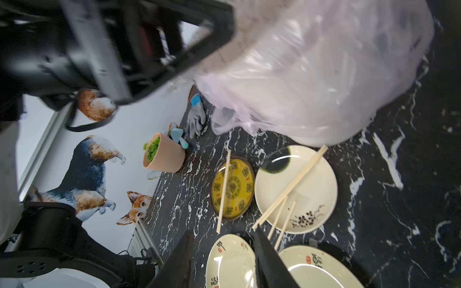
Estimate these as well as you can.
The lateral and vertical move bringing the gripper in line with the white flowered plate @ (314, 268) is 0.13 m to the right and 0.17 m down.
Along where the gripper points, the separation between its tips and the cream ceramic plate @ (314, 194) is 0.15 m.
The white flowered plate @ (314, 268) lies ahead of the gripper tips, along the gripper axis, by 0.08 m.
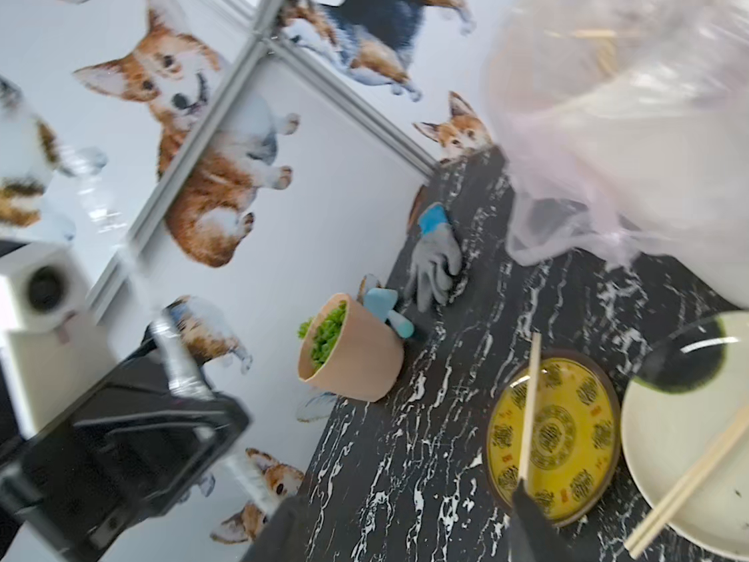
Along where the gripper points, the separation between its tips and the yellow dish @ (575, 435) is 0.23 m.
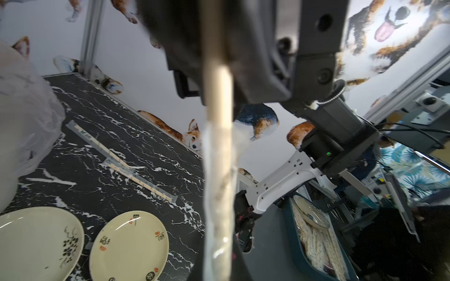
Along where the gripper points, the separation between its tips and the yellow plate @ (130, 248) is 0.14 m.
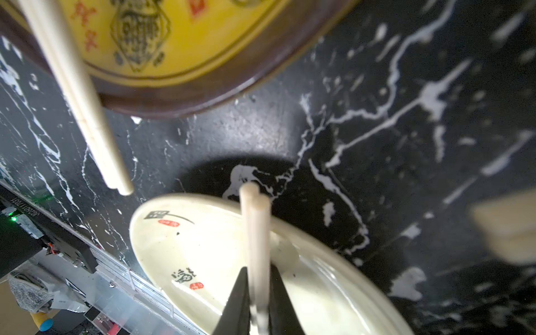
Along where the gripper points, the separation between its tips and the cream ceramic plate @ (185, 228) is 0.02 m.
